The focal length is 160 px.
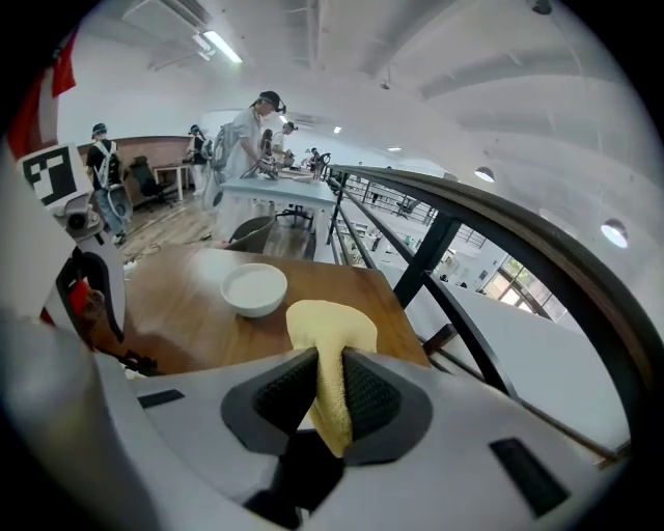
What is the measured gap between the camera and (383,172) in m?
0.597

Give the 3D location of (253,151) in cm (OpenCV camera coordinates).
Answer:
(-65.4, -101.0, 106.5)

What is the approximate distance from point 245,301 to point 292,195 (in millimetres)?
910

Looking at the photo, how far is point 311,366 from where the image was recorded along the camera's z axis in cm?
9.5

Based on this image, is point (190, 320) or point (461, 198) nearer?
point (190, 320)

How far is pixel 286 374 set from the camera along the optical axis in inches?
2.77

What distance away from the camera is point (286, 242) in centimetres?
194.9

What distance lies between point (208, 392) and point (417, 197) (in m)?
0.541

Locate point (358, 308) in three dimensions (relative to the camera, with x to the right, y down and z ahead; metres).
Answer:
(0.055, 0.076, 0.298)

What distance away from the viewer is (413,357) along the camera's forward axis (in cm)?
22.9

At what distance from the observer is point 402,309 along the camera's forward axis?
322 mm

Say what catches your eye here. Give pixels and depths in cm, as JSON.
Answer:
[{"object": "cloth", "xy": [333, 327], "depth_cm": 11.6}]

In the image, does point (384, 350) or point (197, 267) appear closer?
point (384, 350)

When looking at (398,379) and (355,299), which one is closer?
(398,379)

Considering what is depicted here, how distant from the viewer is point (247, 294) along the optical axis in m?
0.215

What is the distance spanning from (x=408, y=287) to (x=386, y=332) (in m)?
0.226

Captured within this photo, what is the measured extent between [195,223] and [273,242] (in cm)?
141.8

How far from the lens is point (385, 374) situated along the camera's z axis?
68 millimetres
